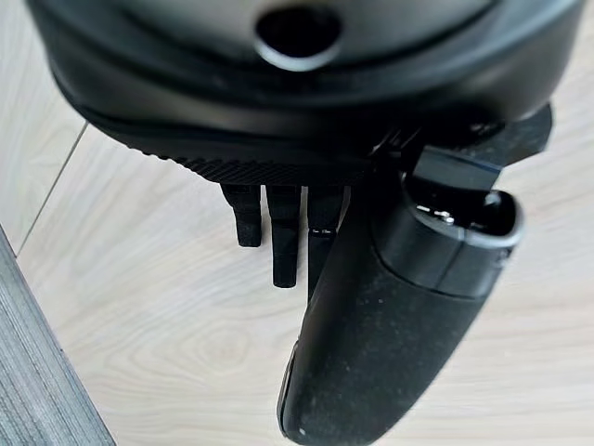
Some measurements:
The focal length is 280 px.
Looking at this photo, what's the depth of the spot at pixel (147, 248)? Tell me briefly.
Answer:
Depth: 23.7 centimeters.
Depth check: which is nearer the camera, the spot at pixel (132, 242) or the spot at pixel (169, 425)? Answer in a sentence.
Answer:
The spot at pixel (132, 242) is nearer.
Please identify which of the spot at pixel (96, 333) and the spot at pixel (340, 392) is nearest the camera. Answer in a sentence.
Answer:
The spot at pixel (340, 392) is nearer.
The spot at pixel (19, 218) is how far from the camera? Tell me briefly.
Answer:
30.9 centimeters from the camera.
